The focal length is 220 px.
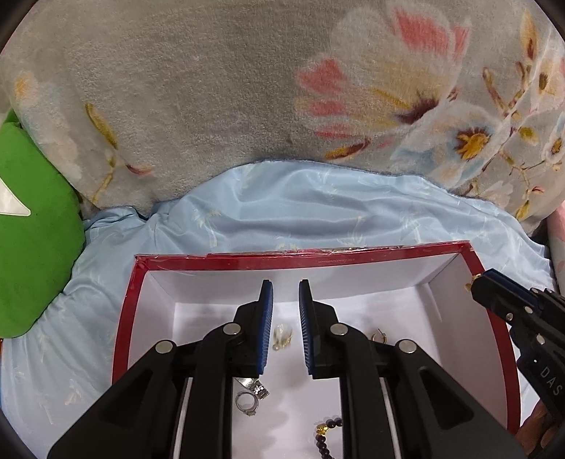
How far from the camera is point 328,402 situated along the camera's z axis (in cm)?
16.3

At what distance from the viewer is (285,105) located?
0.648 feet

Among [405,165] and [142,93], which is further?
[405,165]

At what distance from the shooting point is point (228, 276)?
0.584 feet

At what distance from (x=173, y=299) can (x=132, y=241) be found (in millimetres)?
99

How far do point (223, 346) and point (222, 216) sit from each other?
8.01 inches

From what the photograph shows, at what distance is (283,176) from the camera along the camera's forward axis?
26.4cm

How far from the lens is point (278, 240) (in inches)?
10.03

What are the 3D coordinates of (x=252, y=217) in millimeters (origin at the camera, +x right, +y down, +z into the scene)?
(-35, -14, 259)

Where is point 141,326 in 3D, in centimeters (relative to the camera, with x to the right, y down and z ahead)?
(-11.3, 7.8, 14.2)

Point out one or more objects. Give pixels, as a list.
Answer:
- silver ring (247, 402)
- pale blurred ring (283, 335)

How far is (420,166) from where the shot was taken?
0.899 feet

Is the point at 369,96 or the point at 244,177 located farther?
the point at 244,177

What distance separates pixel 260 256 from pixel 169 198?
197mm

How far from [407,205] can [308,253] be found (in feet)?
0.60

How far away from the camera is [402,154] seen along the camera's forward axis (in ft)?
0.85

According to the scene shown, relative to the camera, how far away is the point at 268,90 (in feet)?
0.59

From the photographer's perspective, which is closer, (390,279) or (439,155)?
(390,279)
